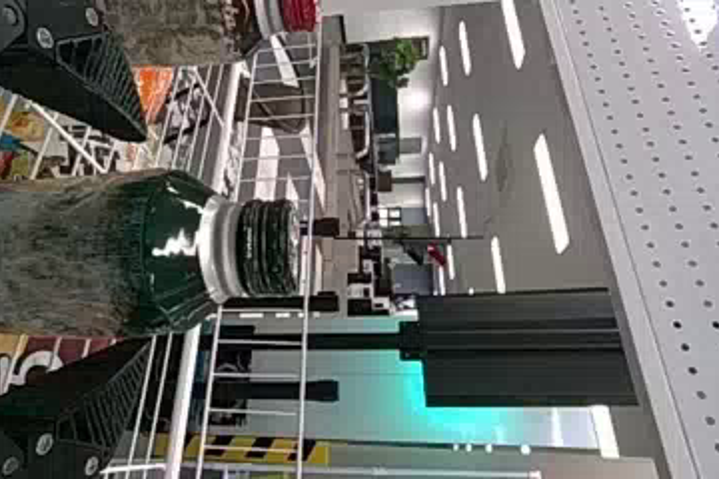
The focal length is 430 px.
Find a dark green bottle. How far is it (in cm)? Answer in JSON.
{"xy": [108, 254], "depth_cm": 14.3}
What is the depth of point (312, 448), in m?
1.738
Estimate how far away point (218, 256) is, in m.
0.156
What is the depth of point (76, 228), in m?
0.147
